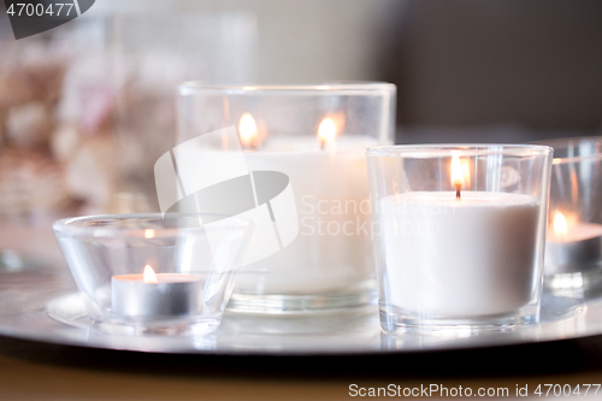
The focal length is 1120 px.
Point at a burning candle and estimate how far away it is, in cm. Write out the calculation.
Position in the image: (318, 212)
Endpoints: (313, 292), (323, 118)
Span in the image = sqrt((323 - 313)^2 + (292 - 118)^2) = 174 px
Real span ≈ 8.2 cm
Depth = focal length * real span / span in the image = 1120 * 8.2 / 174 = 52.8 cm
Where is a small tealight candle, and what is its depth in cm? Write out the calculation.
Position in the image: (155, 295)
Endpoints: (112, 295), (201, 293)
Span in the image = sqrt((201 - 112)^2 + (295 - 293)^2) = 89 px
Real span ≈ 3.7 cm
Depth = focal length * real span / span in the image = 1120 * 3.7 / 89 = 46.6 cm
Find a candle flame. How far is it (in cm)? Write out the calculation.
Position in the image: (456, 170)
Endpoints: (455, 152), (460, 187)
Span in the image = sqrt((460 - 455)^2 + (187 - 152)^2) = 35 px
Real span ≈ 1.5 cm
Depth = focal length * real span / span in the image = 1120 * 1.5 / 35 = 48.0 cm
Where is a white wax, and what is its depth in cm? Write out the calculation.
Position in the image: (459, 252)
Endpoints: (383, 251), (536, 253)
Span in the image = sqrt((536 - 383)^2 + (253 - 251)^2) = 153 px
Real span ≈ 6.4 cm
Depth = focal length * real span / span in the image = 1120 * 6.4 / 153 = 46.8 cm
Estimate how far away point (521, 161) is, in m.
0.47
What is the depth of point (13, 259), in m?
0.67
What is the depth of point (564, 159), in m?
0.57
